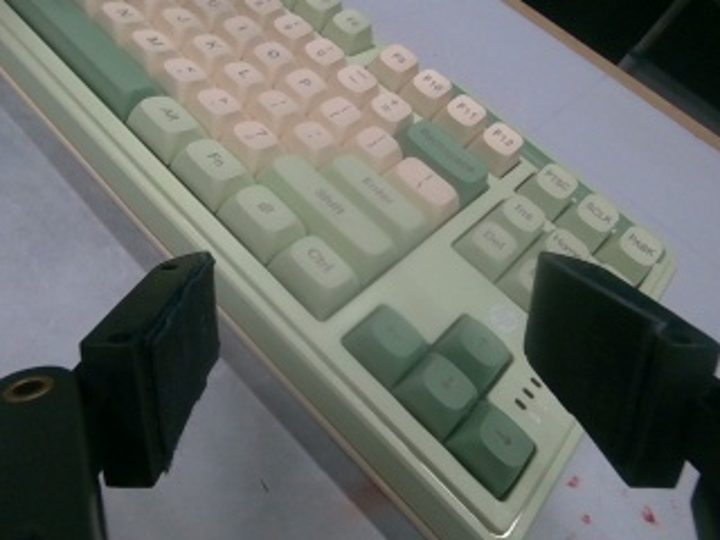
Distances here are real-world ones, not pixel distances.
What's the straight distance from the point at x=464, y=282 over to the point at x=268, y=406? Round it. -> 3 inches
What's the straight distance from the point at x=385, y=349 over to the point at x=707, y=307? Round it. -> 8 inches
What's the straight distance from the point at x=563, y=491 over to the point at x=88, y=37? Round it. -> 9 inches
